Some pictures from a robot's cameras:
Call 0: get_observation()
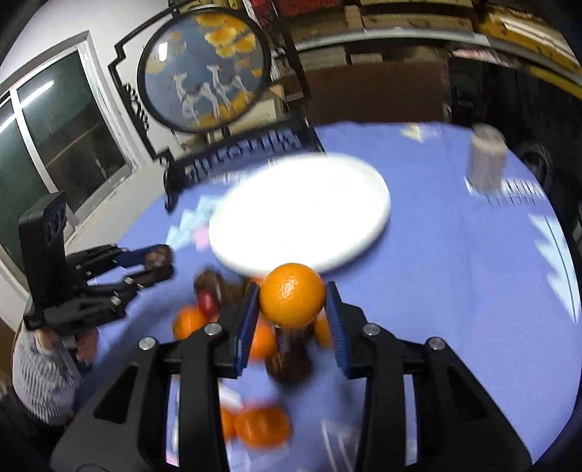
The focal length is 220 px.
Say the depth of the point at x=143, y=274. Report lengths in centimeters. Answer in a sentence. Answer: Along the camera's viewing axis, the point at x=143, y=274 is 16.8 centimeters out.
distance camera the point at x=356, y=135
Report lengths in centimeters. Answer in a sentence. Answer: The depth at the point at x=356, y=135 is 48.7 centimeters.
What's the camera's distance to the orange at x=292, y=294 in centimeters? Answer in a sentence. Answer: The orange at x=292, y=294 has a depth from the camera of 10.6 centimeters.
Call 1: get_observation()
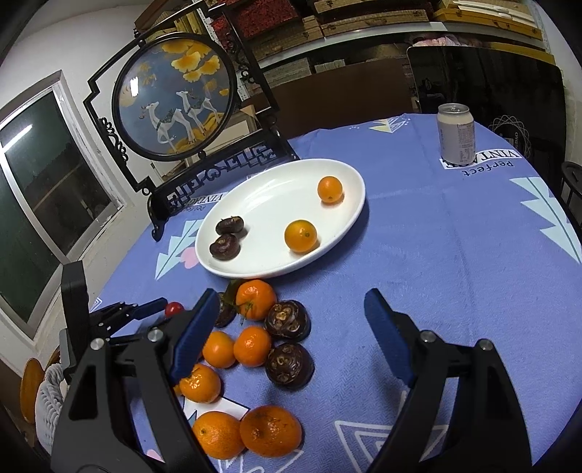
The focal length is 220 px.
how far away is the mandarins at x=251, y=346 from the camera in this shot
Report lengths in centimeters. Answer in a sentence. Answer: The mandarins at x=251, y=346 appear at a camera distance of 16.6 centimeters.
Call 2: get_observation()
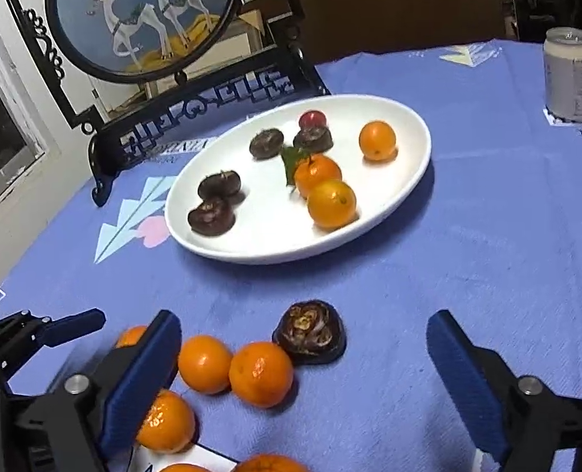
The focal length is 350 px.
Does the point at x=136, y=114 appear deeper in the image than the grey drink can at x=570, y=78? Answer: yep
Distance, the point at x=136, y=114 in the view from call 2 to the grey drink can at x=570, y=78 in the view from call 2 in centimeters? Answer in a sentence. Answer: The distance of the point at x=136, y=114 in the view from call 2 from the grey drink can at x=570, y=78 in the view from call 2 is about 57.7 centimeters.
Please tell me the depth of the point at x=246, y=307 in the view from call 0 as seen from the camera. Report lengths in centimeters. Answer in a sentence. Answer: Measured from the camera, the point at x=246, y=307 in the view from call 0 is 9.7 centimeters away.
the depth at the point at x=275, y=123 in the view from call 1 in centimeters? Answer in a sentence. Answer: The point at x=275, y=123 in the view from call 1 lies at roughly 46.2 centimeters from the camera.
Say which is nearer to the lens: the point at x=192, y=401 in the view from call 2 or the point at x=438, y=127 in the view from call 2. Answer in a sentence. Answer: Checking the point at x=192, y=401 in the view from call 2 against the point at x=438, y=127 in the view from call 2, the one with less depth is the point at x=192, y=401 in the view from call 2.
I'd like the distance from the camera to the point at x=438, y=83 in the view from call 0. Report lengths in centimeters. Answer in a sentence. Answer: The point at x=438, y=83 in the view from call 0 appears at a camera distance of 66.9 centimeters.
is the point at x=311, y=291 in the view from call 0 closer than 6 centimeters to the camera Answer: nope
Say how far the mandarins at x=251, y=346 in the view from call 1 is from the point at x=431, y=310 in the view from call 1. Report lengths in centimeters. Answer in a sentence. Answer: Between the mandarins at x=251, y=346 in the view from call 1 and the point at x=431, y=310 in the view from call 1, the distance is 15.6 centimeters.
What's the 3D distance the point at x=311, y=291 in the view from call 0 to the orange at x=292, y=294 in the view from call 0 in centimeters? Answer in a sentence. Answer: The segment joining the point at x=311, y=291 in the view from call 0 and the orange at x=292, y=294 in the view from call 0 has a length of 1.0 centimeters.
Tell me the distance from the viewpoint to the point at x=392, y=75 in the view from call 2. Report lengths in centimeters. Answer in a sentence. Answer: The range from the camera to the point at x=392, y=75 in the view from call 2 is 46.5 centimeters.
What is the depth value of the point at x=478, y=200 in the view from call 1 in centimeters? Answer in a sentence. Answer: As far as I can tell, the point at x=478, y=200 in the view from call 1 is 20.7 centimeters from the camera.
